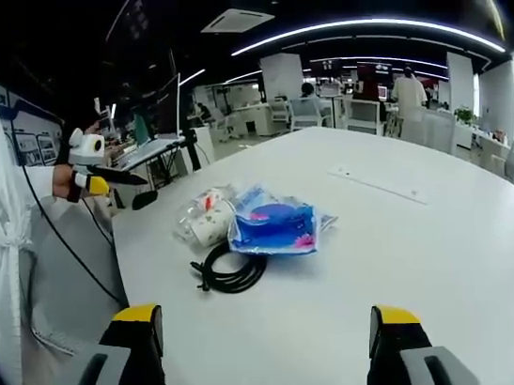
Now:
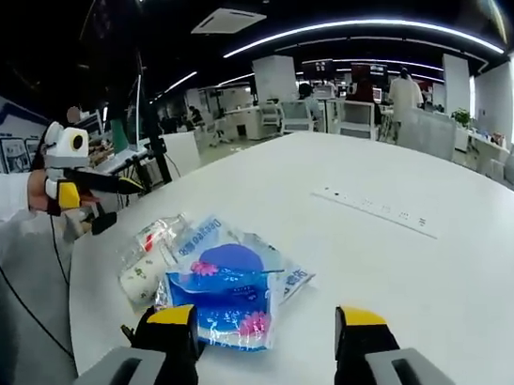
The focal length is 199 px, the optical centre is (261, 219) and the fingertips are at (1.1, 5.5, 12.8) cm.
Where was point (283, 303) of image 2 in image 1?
[320, 230]
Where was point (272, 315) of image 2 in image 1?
[316, 233]
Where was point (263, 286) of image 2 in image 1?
[310, 214]
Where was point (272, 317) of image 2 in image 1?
[316, 235]
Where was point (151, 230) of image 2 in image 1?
[209, 194]
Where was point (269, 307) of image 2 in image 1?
[315, 228]
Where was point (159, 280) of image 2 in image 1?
[228, 223]
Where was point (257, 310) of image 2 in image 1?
[305, 233]
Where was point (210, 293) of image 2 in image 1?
[271, 223]
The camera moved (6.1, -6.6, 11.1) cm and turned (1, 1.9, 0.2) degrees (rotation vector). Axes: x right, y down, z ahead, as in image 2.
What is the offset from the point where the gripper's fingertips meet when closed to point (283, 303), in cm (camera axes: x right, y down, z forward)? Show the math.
In image 1: (320, 230)
Lens distortion: too large to triangulate
Depth ~ 20.3 cm
Right of the camera ~ 2.4 cm
Down from the camera ~ 9.1 cm
From the fingertips = (right, down, depth) - fingertips = (2.4, 9.1, 20.3) - (1.1, 5.5, 12.8) = (1.3, 3.6, 7.5) cm
Between the fingers? no
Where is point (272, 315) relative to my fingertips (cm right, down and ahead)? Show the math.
In image 1: (316, 233)
Lens distortion: too large to triangulate
Depth ~ 16.9 cm
Right of the camera ~ 1.1 cm
Down from the camera ~ 9.0 cm
From the fingertips = (right, down, depth) - fingertips = (1.1, 9.0, 16.9) - (1.1, 5.5, 12.8) = (0.0, 3.5, 4.1) cm
Between the fingers? no
